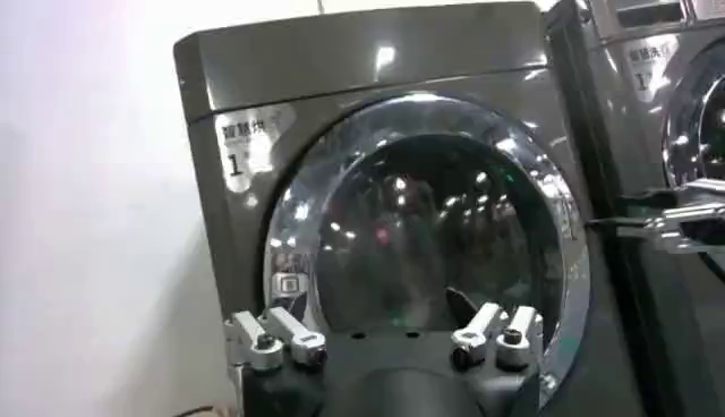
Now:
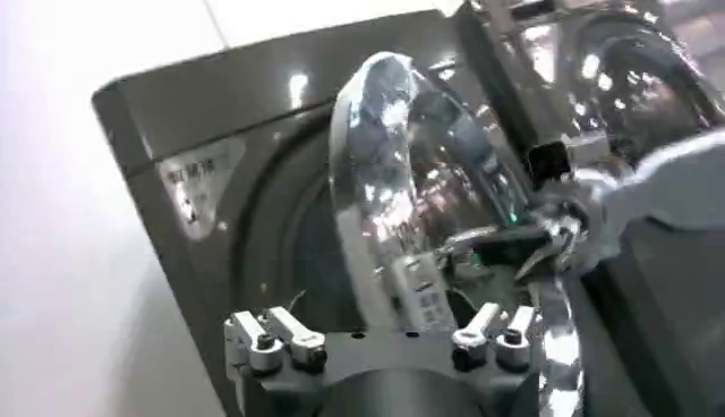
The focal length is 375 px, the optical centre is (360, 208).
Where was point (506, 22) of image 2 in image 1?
[611, 26]
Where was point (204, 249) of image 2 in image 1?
[241, 202]
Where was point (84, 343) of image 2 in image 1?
[147, 258]
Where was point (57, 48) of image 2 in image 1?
out of view
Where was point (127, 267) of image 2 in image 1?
[193, 201]
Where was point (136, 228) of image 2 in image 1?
hidden
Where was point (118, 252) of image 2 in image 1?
[188, 186]
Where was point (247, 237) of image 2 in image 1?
[281, 200]
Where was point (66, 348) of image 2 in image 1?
[133, 258]
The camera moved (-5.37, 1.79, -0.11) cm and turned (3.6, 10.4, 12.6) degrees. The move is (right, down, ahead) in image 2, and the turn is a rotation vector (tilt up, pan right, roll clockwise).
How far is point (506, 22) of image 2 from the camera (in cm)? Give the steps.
Same point in image 1: (611, 26)
Lens distortion: small
With the camera's turn undone = (611, 26) rotated by (-3.6, -10.4, -12.6) degrees = (481, 31)
Parallax in x = 481 − 506 = -25 px
Pixels from centre = 481 − 360 = 121 px
Depth = (focal length × move right − pixels from centre × move ahead) ÷ parallax = (375 × (-5.37) − 121 × (-0.11)) ÷ (-25) = (-2013.75 − (-13.31)) ÷ (-25) = -2000.44 ÷ (-25) = 80.0 cm
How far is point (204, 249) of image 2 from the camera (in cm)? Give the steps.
Same point in image 1: (241, 202)
Lens distortion: small
With the camera's turn undone = (241, 202) rotated by (-3.6, -10.4, -12.6) degrees = (165, 262)
Parallax in x = 165 − 204 = -39 px
Pixels from centre = 165 − 360 = -195 px
Depth = (focal length × move right − pixels from centre × move ahead) ÷ parallax = (375 × (-5.37) − (-195) × (-0.11)) ÷ (-39) = (-2013.75 − 21.45) ÷ (-39) = -2035.2 ÷ (-39) = 52.2 cm
